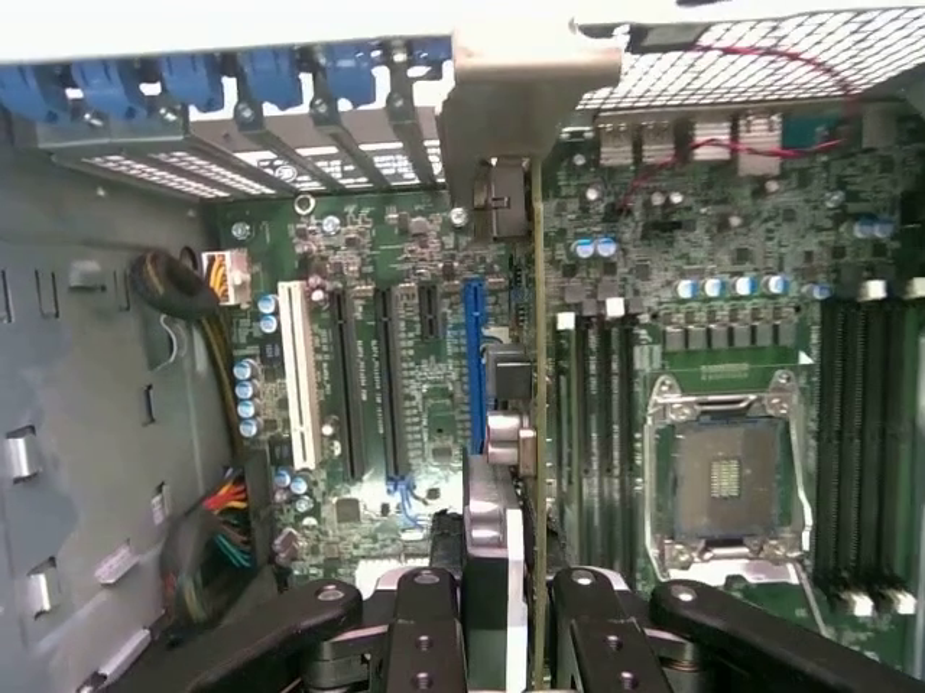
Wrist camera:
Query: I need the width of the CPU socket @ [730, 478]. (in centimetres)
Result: 7.5
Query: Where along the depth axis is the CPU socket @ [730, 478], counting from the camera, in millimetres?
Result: 270
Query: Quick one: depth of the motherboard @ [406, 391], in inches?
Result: 10.6
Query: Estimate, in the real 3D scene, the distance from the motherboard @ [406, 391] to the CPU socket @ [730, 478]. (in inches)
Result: 6.3
